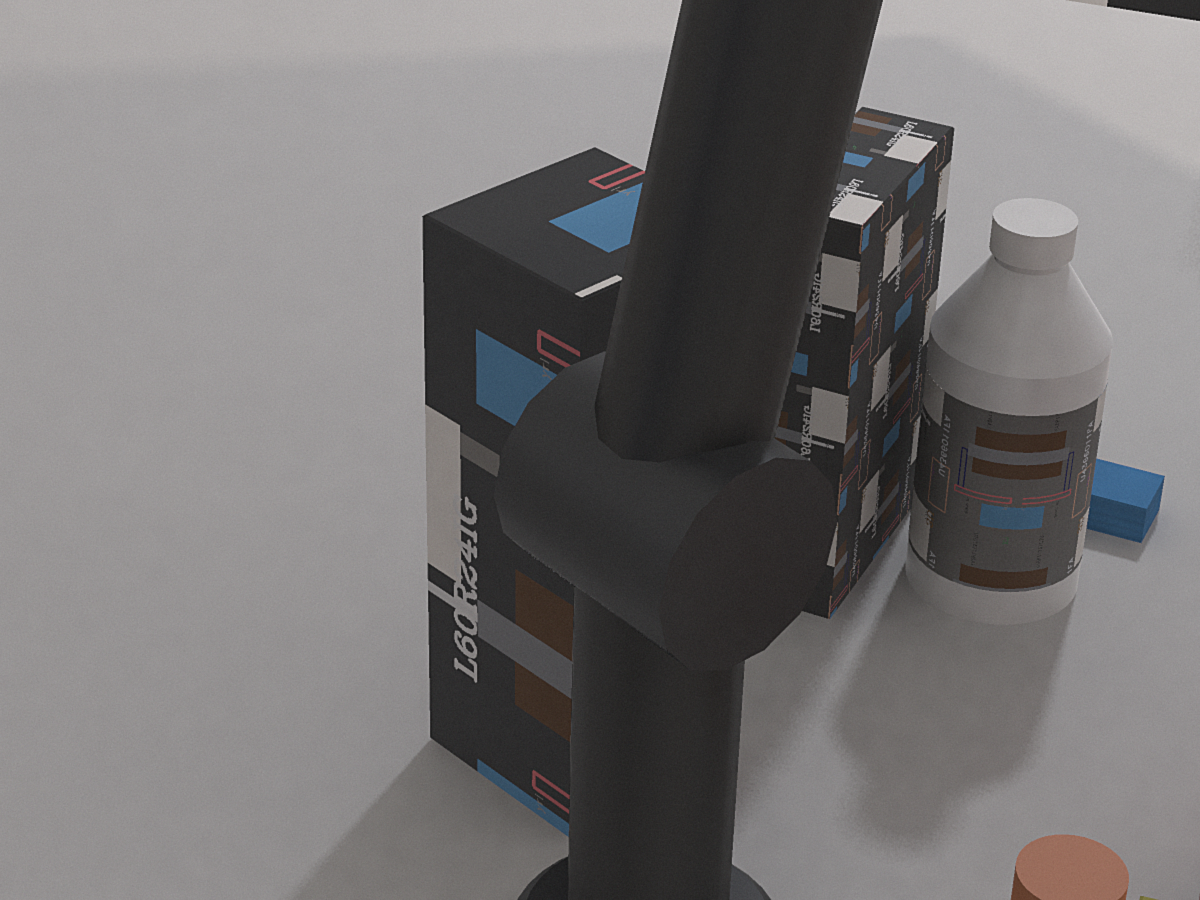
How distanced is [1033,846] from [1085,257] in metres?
0.573

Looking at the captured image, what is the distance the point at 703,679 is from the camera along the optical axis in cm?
72.2

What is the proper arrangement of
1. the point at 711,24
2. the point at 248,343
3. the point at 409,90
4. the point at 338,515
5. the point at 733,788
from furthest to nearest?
1. the point at 409,90
2. the point at 248,343
3. the point at 338,515
4. the point at 733,788
5. the point at 711,24

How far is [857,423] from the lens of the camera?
0.956 metres

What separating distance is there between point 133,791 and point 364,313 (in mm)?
336

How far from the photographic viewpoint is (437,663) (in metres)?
0.904

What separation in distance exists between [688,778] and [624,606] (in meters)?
0.071

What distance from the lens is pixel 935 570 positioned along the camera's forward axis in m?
0.992

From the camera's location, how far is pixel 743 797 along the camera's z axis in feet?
2.962

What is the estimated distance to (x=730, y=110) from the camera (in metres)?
0.650

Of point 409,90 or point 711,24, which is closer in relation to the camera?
point 711,24

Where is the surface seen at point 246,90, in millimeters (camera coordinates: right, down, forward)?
(-184, -187, 1375)

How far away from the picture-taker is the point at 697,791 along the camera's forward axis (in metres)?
0.744

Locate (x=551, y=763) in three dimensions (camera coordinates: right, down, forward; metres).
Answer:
(-0.016, 0.104, 0.874)

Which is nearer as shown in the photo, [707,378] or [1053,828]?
[707,378]

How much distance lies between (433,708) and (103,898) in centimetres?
13.2

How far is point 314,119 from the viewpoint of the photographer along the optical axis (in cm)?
134.7
